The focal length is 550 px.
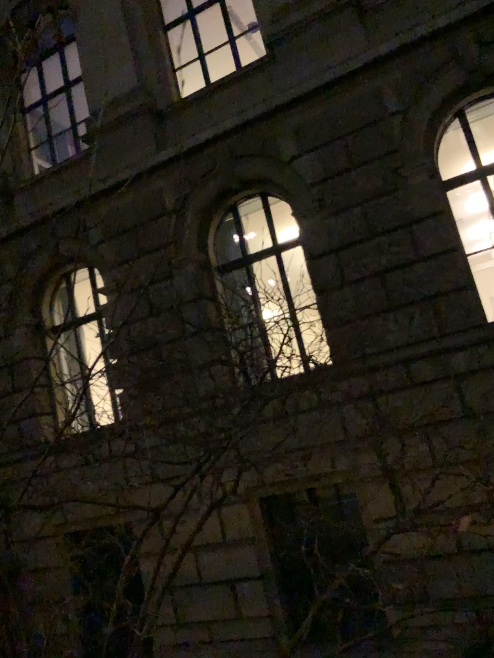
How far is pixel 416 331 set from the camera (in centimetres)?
154

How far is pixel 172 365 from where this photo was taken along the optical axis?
1.25 meters

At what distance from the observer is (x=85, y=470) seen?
124cm

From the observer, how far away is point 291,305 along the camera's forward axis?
3.69 feet

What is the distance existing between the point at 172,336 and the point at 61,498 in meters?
0.51

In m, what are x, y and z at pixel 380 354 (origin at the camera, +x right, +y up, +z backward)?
(0.32, -0.08, -1.31)

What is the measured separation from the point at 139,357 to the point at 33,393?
0.23 meters

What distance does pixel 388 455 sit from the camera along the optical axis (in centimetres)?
159

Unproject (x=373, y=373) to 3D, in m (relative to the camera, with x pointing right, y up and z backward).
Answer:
(0.27, -0.11, -1.15)

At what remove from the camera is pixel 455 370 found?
1426 mm

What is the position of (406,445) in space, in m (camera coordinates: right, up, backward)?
(0.46, -0.35, -1.59)

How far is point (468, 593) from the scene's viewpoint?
75.7 inches

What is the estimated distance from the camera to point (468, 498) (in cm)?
121

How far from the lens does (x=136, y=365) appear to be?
1201 millimetres
